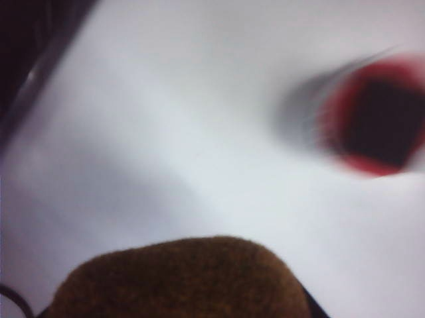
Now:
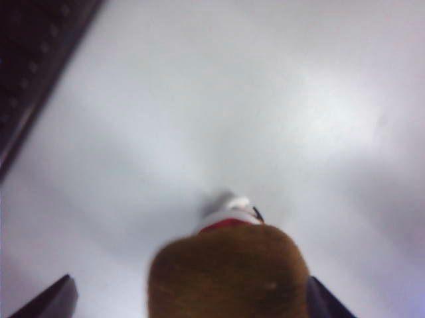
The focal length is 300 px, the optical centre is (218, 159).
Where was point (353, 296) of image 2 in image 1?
out of view
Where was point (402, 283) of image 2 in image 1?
out of view
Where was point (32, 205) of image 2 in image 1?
[130, 54]
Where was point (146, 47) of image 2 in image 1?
out of view
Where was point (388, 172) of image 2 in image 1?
out of view
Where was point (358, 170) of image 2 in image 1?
out of view
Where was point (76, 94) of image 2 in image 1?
out of view
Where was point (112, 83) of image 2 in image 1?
out of view
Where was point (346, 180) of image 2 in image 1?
out of view
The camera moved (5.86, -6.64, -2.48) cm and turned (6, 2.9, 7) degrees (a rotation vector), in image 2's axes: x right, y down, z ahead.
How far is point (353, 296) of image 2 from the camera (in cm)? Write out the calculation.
Match in image 1: out of view, so can't triangulate
Estimated depth ~ 21.4 cm
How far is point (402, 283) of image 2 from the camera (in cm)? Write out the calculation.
Match in image 1: out of view, so can't triangulate
Estimated depth ~ 21.4 cm
